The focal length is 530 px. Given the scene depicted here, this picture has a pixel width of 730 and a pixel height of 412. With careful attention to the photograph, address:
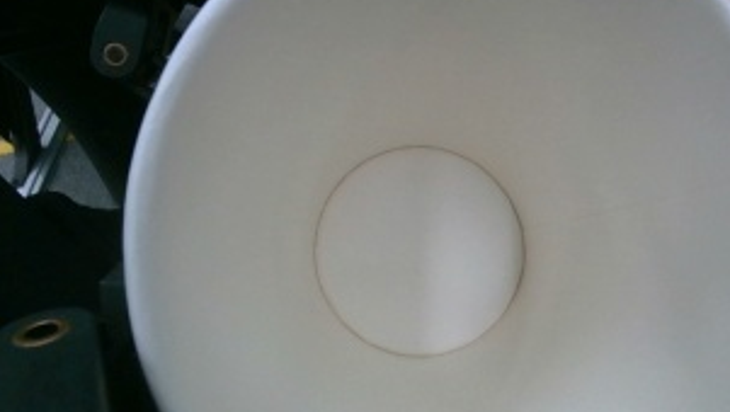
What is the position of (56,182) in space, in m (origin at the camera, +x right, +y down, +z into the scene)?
(-0.673, -0.052, 1.184)

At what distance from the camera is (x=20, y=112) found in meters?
1.178

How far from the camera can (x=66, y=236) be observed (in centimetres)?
29.6

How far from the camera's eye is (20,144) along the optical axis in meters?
1.180

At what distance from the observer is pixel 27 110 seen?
119.9cm

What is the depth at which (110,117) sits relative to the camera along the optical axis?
0.438m

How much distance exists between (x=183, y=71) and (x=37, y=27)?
338 mm

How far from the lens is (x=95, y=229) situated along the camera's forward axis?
1.059 feet

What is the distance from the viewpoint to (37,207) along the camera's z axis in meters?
0.298

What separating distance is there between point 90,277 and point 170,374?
25.5 cm

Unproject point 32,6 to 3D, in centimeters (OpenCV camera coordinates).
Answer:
(-19.4, -11.7, 31.0)

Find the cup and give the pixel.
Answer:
[423, 250]

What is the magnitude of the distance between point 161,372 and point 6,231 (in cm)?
25.8

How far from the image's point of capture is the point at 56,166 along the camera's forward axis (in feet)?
3.986

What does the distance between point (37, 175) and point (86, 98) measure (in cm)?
91.8
